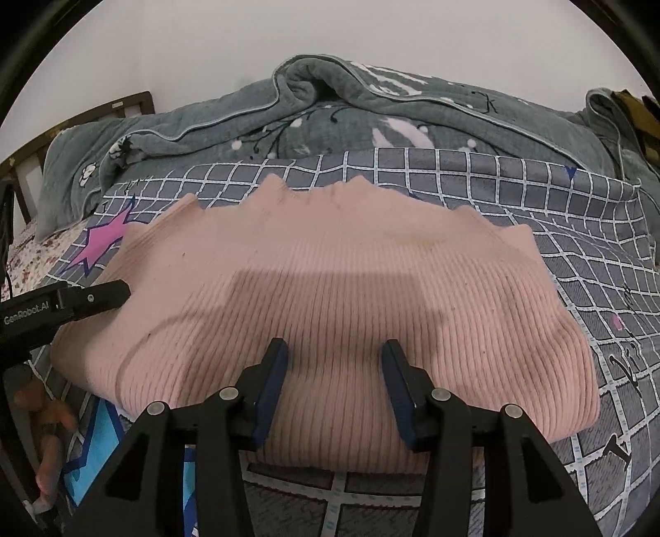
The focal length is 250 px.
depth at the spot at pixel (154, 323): 4.4 in
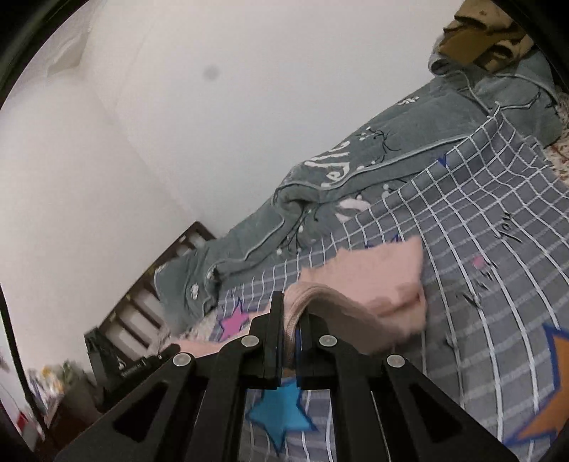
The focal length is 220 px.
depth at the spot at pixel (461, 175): 13.3 in
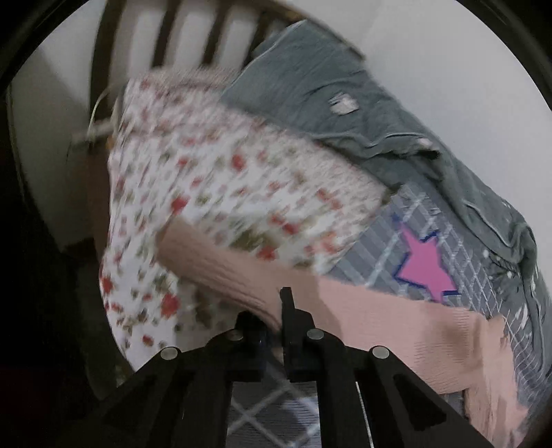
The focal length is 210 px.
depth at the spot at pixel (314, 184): 10.6 in
